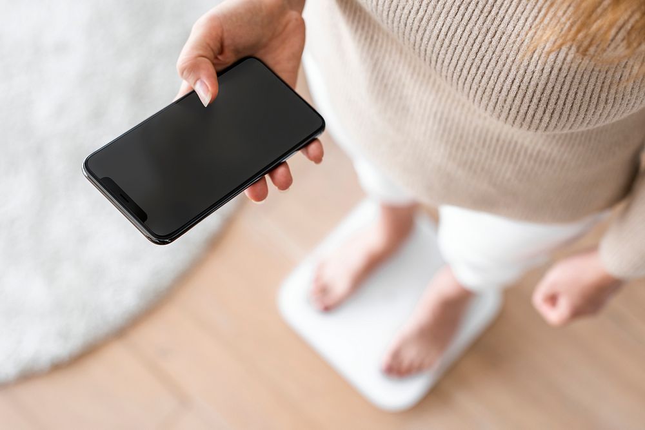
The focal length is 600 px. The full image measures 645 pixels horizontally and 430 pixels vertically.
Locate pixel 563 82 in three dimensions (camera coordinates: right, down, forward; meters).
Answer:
(0.16, -0.09, 0.41)

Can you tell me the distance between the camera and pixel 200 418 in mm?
968

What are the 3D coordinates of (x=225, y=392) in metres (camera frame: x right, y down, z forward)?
(-0.16, 0.29, 0.98)

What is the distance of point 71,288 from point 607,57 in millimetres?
903

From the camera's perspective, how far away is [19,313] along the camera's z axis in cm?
100

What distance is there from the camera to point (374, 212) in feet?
3.55

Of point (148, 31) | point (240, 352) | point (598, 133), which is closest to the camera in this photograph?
point (598, 133)

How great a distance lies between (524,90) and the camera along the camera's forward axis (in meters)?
0.42

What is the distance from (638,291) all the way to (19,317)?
1.05m

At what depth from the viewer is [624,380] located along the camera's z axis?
3.25 feet

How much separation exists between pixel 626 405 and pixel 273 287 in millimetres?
610

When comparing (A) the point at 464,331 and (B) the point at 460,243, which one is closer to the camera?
(B) the point at 460,243

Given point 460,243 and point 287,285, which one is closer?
point 460,243

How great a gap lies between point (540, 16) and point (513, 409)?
76 cm

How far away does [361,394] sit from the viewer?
99cm

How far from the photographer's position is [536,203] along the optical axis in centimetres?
58

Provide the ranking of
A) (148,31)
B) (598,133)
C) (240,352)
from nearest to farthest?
(598,133), (240,352), (148,31)

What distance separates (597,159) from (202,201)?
0.35 m

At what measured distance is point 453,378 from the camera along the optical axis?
1.00m

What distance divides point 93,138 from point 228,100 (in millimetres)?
622

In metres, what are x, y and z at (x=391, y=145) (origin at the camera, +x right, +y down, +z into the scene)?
(0.07, -0.07, 0.59)

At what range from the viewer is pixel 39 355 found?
3.20 feet

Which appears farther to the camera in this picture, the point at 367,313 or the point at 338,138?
the point at 367,313
